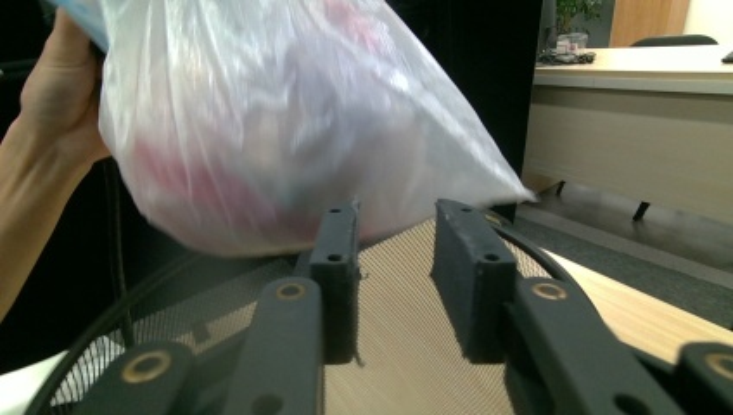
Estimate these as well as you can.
Q1. What depth would a depth sensor at the camera report for point column 571, row 206? Answer in a sentence.
A1. Measured from the camera, point column 571, row 206 is 1.98 m away.

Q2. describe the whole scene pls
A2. A hand on the left is by a translucent plastic bag with pinkish contents, above a dark-rimmed mesh surface. The dark gripper jaws are open in the foreground, pointing toward the bag. Behind on the right there's a light wood desk with a plant on or behind it, in what looks like an office.

Q3. What distance separates point column 490, row 296 from the camera? Answer in a sentence.
A3. Looking through the camera, point column 490, row 296 is about 0.07 m away.

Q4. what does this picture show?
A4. A wrist-camera view of open black gripper jaws in front of a cloudy plastic bag, with someone's hand at the left and an office-like room behind.

Q5. Work out whether the point near column 630, row 85 or the bag near column 275, row 130 is the more distant one. Answer in a sentence.
A5. Measured from the camera, the farther of the point near column 630, row 85 and the bag near column 275, row 130 is the point near column 630, row 85.

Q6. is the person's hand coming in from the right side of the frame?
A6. No, it's on the left.

